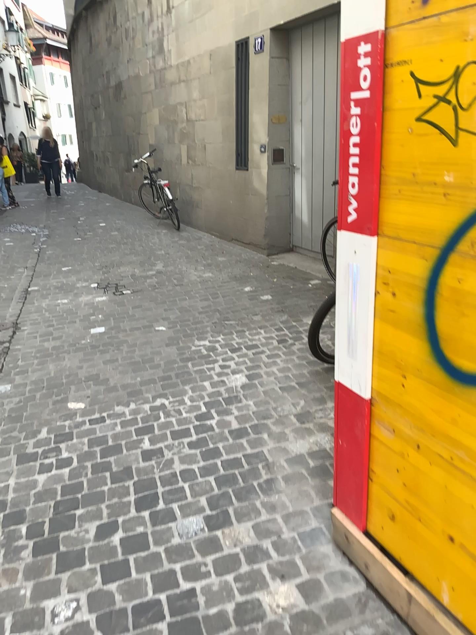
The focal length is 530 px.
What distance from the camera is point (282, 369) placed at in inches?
129

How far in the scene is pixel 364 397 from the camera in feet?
5.28

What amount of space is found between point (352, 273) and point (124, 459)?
1.53 metres

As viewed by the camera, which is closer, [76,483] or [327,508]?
[327,508]

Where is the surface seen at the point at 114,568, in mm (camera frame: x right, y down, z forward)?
(-435, 911, 1868)

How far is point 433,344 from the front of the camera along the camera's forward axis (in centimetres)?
132

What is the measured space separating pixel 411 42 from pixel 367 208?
404mm

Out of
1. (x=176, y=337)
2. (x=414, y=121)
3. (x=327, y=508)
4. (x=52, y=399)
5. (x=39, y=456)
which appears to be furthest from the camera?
(x=176, y=337)

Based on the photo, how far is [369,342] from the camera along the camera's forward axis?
1551 mm

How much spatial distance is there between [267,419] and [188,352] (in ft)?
3.46

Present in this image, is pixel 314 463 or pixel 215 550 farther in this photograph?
pixel 314 463

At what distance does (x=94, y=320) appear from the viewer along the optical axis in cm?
441

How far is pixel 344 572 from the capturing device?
70.4 inches

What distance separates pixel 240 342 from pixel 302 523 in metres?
1.82

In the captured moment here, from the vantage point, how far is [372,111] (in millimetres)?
1347

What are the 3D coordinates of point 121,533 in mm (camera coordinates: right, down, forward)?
(-446, 859, 2037)

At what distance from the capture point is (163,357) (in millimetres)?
3574

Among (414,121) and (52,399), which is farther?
(52,399)

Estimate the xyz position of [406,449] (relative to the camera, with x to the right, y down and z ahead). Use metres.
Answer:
(0.48, 0.39, 1.49)

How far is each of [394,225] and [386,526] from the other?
93 centimetres

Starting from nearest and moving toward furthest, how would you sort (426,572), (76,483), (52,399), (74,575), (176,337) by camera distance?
(426,572)
(74,575)
(76,483)
(52,399)
(176,337)

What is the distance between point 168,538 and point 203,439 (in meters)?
0.66

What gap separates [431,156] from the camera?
4.00ft
